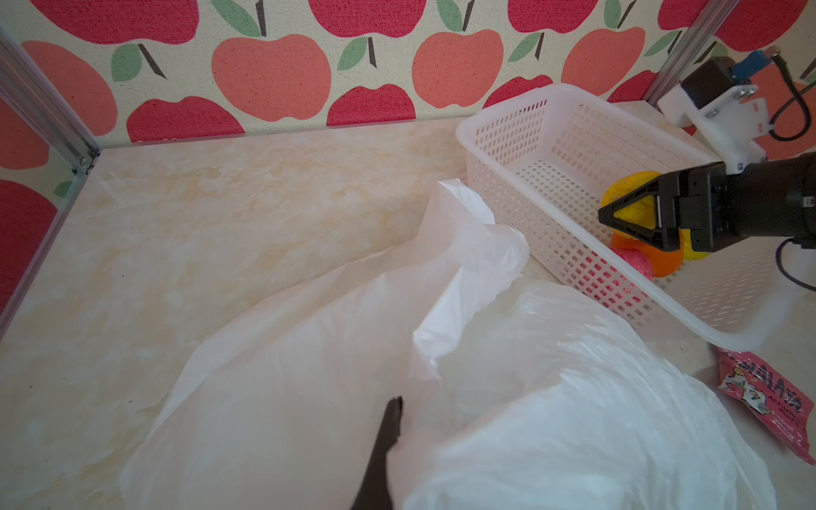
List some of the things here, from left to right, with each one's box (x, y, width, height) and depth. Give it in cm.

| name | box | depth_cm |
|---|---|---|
| white plastic basket | [456, 84, 343, 267] | 51.8 |
| yellow ball | [601, 171, 60, 67] | 32.2 |
| pink ball | [612, 249, 41, 31] | 33.5 |

